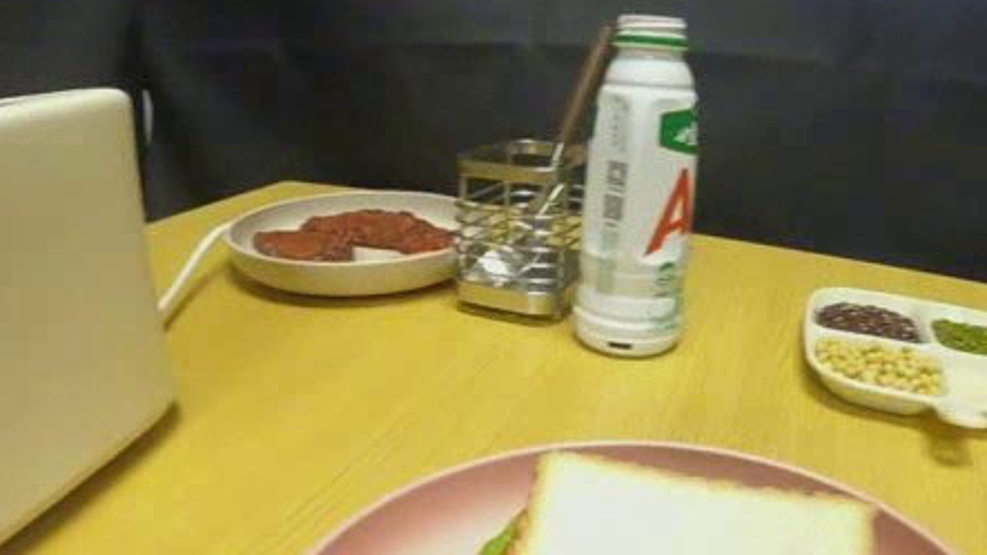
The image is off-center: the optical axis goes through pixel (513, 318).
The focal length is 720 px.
Where would the white bottle be in the camera's coordinate system (x forward, y left, z up)? Give x, y, z in millimetres.
358, -64, 70
